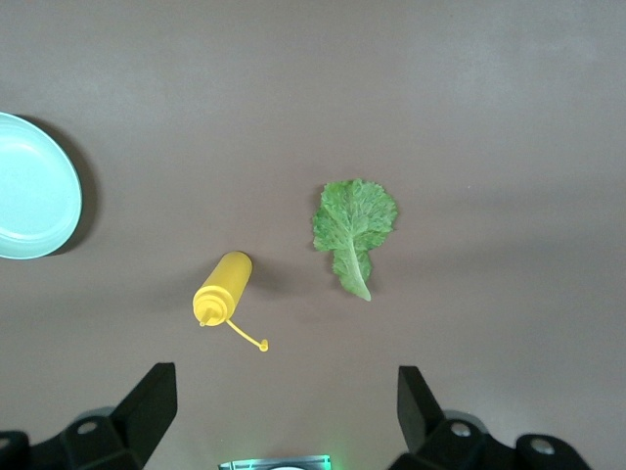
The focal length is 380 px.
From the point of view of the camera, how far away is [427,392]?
0.415 feet

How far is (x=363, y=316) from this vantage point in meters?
0.587

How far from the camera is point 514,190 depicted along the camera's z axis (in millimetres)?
534

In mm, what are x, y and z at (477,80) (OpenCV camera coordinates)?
(213, -204, 493)

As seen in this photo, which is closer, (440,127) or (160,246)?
(440,127)

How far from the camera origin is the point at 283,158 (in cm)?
51.9

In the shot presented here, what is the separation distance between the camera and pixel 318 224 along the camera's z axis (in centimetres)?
54.2

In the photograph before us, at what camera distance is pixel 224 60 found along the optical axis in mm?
483

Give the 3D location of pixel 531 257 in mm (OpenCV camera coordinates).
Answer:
(323, 31, 562)

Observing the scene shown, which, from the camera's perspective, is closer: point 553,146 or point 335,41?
point 335,41

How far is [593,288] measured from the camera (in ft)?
1.894

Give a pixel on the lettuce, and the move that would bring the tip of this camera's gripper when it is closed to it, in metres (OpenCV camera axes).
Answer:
[352, 226], offset (0.062, -0.073, 0.360)

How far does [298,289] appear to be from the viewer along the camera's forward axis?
573 millimetres

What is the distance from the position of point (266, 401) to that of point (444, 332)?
1.029 feet

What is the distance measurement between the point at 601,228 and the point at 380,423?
462 millimetres

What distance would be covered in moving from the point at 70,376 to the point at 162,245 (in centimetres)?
28.6

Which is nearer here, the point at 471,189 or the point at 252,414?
the point at 471,189

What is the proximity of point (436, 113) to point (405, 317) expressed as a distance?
30.4cm
